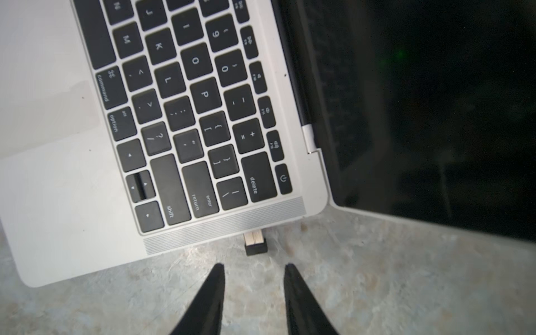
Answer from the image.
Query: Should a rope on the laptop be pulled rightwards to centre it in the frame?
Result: yes
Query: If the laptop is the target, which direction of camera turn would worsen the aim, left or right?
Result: right
